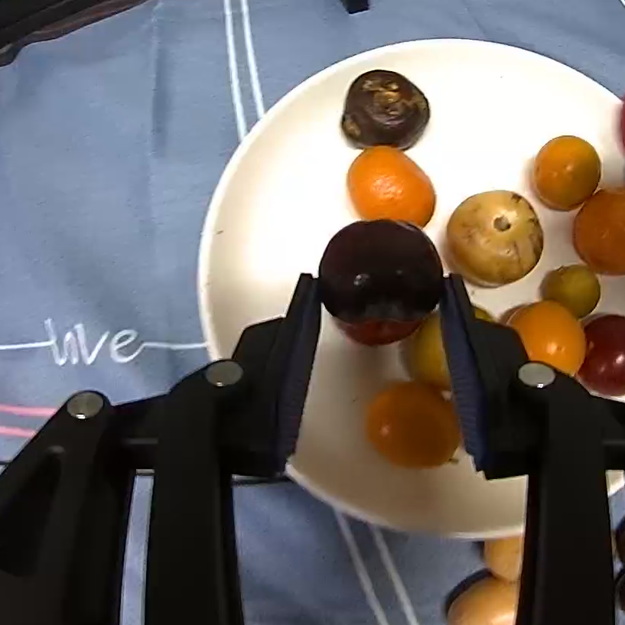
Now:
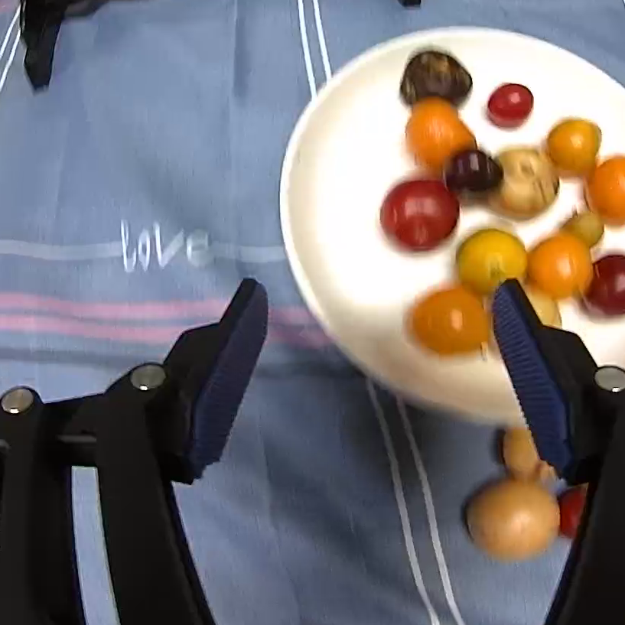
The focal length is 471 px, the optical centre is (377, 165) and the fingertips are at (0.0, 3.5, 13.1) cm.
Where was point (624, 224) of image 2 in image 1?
[624, 275]
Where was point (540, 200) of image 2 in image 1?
[517, 263]
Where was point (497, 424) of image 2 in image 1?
[477, 537]
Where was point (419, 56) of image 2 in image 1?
[361, 80]
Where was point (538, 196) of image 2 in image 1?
[514, 258]
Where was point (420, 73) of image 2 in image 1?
[363, 103]
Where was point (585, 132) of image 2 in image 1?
[575, 153]
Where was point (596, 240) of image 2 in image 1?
[589, 304]
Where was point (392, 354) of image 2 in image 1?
[348, 468]
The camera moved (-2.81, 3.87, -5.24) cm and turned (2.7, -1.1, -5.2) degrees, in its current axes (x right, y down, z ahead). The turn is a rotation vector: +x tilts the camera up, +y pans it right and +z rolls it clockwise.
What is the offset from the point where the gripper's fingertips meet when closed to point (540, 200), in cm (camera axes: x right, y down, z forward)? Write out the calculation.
In image 1: (517, 263)
Lens distortion: small
With the camera's turn undone = (517, 263) rotated by (-2.7, 1.1, 5.2) degrees = (518, 300)
Parallax in y = 300 − 200 = 100 px
Pixels from centre = 300 − 165 = 135 px
Depth = (focal length × move down − pixels from centre × move ahead) ÷ parallax = (471 × 3.87 − 135 × (-5.24)) ÷ 100 = (1822.77 − (-707.4)) ÷ 100 = 2530.17 ÷ 100 = 25.3 cm
Right of the camera ≈ 9.2 cm
Down from the camera ≈ 2.0 cm
From the fingertips = (right, down, depth) − fingertips = (9.2, 2.0, 25.3) − (0.0, 3.5, 13.1) = (9.2, -1.5, 12.2) cm
Is that point where the fingertips would close? no
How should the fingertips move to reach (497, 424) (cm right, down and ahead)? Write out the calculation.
In image 1: (477, 537)
Lens distortion: too large to triangulate
Estimated depth ≈ 21.1 cm
Right of the camera ≈ 6.2 cm
Down from the camera ≈ 13.4 cm
From the fingertips = (right, down, depth) − fingertips = (6.2, 13.4, 21.1) − (0.0, 3.5, 13.1) = (6.2, 9.9, 8.0) cm
Is that point where the fingertips would close? no
